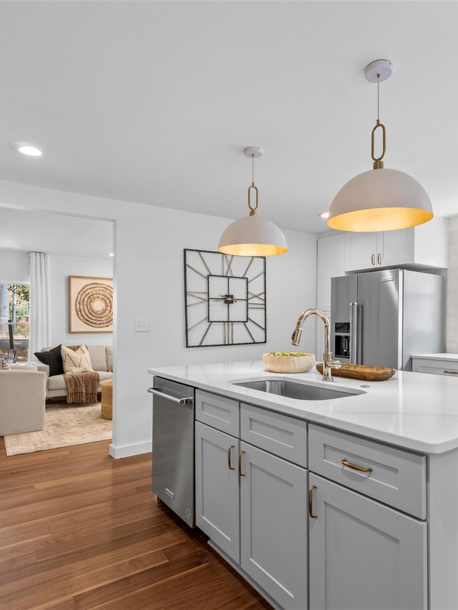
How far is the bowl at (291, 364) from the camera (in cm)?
259.1
